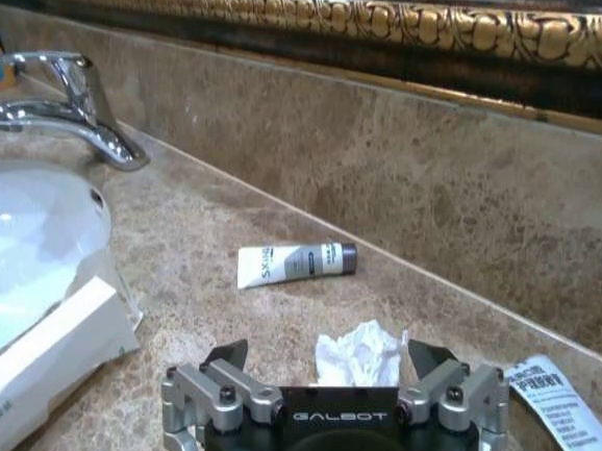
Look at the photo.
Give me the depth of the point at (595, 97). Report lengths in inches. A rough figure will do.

Roughly 8 inches

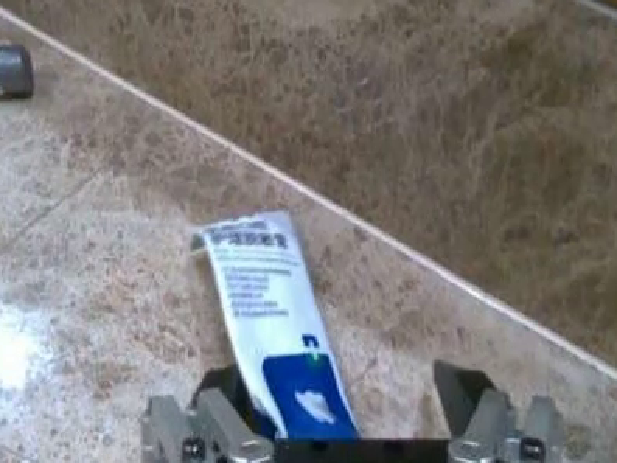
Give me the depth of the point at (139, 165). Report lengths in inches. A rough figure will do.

Roughly 11 inches

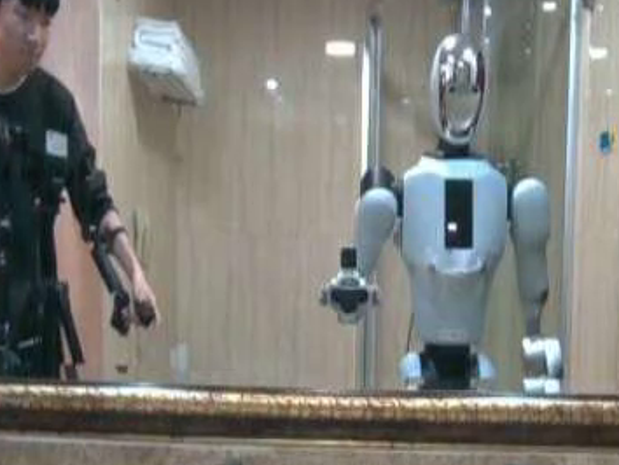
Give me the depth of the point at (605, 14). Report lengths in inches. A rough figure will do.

Roughly 88 inches

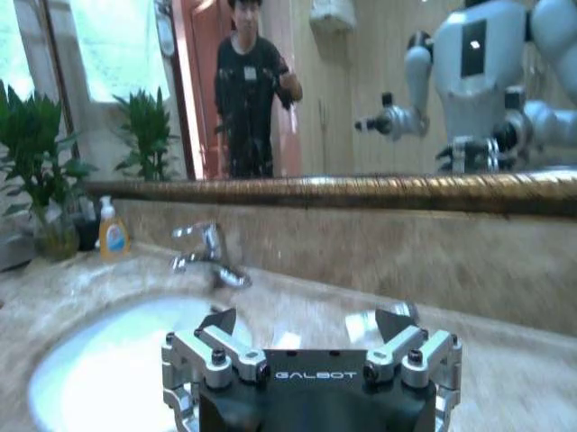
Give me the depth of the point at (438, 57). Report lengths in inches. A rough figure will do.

Roughly 44 inches

